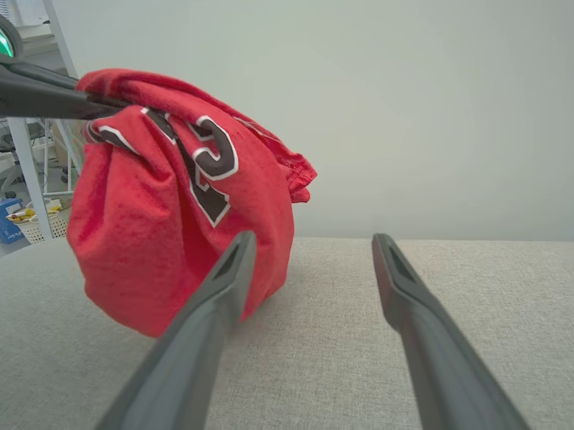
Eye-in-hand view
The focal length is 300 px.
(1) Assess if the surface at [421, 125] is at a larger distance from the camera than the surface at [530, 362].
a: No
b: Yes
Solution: b
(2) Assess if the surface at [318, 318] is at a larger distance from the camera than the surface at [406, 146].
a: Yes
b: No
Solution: b
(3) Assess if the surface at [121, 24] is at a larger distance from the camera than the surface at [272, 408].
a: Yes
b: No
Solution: a
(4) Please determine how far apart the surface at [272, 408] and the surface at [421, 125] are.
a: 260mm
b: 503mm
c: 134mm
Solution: b
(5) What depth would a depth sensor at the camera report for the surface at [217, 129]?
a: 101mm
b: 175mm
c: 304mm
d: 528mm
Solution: b
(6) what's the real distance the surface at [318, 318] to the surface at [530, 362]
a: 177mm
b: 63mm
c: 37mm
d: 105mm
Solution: a
